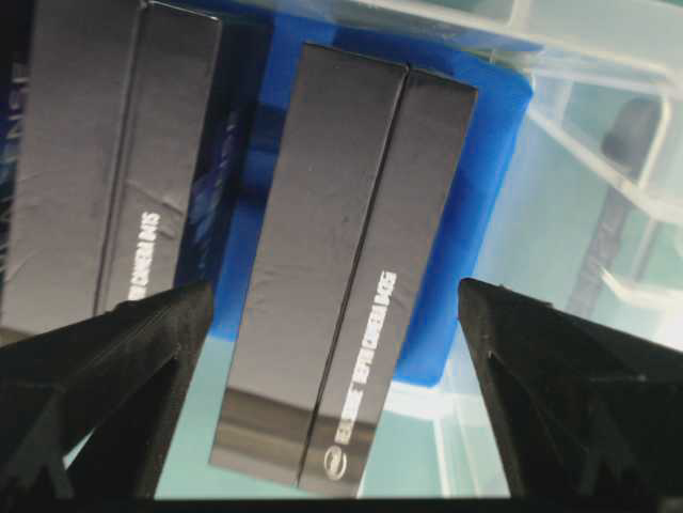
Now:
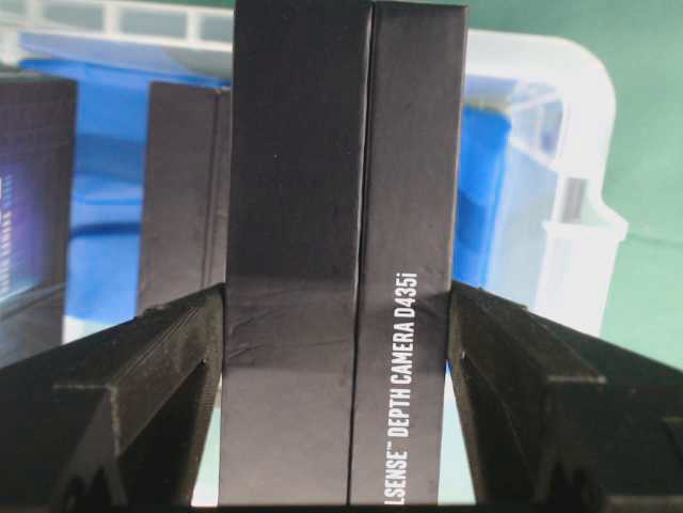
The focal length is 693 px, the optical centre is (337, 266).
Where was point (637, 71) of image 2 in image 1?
out of view
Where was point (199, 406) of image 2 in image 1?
on the gripper
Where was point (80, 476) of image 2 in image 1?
on the gripper
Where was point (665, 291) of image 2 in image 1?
hidden
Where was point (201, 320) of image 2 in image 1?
on the gripper
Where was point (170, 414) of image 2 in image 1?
on the gripper
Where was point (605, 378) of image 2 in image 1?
on the gripper
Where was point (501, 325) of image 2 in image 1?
on the gripper
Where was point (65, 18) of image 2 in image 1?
out of view
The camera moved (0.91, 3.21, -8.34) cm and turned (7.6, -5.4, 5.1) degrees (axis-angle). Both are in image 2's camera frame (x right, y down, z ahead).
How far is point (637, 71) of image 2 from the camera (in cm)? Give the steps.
In image 1: out of view, so can't triangulate
Depth ≈ 37.0 cm
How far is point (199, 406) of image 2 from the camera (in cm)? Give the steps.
In image 1: it moves with the camera, so can't triangulate
Depth ≈ 13.3 cm
